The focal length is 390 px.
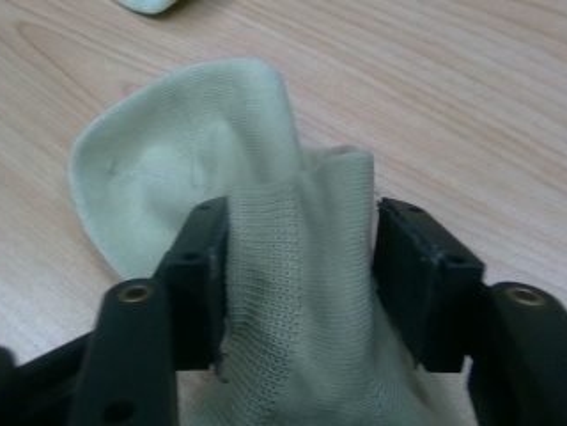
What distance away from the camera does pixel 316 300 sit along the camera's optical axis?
8.1 centimetres

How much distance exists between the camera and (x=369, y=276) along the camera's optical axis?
88 mm

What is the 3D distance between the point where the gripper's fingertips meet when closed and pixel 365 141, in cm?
4.2

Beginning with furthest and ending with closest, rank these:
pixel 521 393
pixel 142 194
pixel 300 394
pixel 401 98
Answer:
pixel 401 98
pixel 142 194
pixel 300 394
pixel 521 393

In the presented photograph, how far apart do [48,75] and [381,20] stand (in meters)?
0.131

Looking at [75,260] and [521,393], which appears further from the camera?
[75,260]

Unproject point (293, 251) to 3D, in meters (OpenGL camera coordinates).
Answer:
(0.002, -0.008, -0.082)

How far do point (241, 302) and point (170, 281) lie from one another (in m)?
0.019

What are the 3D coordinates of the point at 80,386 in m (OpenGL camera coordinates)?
(-0.025, -0.022, -0.047)

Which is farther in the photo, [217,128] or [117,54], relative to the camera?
[117,54]

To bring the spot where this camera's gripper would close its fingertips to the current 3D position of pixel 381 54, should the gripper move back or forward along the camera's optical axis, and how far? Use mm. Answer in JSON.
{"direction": "forward", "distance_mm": 35}

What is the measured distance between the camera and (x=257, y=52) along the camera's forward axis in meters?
0.146

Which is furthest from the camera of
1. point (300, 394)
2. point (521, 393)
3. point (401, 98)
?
point (401, 98)

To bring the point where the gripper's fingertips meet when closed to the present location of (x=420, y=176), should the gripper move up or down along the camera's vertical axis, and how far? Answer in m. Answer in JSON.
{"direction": "up", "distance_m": 0.018}

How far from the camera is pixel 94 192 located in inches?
3.86

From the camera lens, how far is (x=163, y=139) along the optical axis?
0.104m

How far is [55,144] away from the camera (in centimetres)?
12.6

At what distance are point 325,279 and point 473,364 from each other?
3.1cm

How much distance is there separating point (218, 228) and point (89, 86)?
0.095m

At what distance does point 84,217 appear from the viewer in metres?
0.098

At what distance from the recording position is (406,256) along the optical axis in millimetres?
80

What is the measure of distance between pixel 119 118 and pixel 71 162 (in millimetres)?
17

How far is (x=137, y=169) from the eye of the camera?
0.336 ft

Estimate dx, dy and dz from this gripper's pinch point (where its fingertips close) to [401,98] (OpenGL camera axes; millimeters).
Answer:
(38, 47, -26)

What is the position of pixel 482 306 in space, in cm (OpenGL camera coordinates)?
(3.5, -1.6, -6.9)

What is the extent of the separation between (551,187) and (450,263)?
80 mm

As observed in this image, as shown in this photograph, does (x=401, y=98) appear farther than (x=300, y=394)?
Yes
